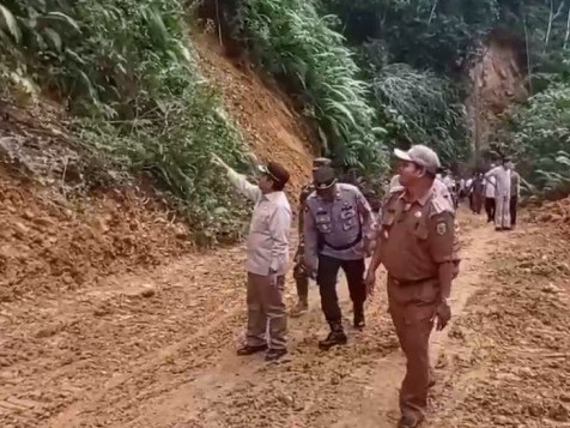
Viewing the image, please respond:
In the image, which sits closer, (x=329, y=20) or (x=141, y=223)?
(x=141, y=223)

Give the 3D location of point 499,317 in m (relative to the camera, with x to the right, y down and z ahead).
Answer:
(2.05, 0.98, 6.64)

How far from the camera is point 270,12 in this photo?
1501cm

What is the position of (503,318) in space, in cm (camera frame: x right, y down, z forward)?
(208, 99, 661)

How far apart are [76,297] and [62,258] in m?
0.56

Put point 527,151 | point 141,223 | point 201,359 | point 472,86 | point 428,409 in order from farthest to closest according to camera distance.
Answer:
point 472,86 > point 527,151 > point 141,223 > point 201,359 > point 428,409

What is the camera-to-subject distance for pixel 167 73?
34.3 feet

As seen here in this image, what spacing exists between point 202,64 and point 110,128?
14.7 ft

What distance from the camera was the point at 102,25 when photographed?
31.8 feet

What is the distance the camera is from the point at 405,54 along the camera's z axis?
22055 millimetres

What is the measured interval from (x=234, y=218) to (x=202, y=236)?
91 centimetres

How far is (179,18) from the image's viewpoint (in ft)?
39.4

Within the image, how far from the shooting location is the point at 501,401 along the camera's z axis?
467cm

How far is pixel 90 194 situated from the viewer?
7957 millimetres

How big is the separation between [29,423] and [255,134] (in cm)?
918

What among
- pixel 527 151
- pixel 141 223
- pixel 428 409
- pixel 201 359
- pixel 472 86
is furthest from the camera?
pixel 472 86

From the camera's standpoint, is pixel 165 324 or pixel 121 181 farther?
pixel 121 181

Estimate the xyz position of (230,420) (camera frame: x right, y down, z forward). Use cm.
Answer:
(-34, 130, 447)

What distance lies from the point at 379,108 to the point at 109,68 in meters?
11.0

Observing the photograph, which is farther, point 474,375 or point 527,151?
point 527,151

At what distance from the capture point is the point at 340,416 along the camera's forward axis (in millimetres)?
4569

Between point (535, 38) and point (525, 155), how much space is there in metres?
10.6

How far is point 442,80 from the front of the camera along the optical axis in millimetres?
22225
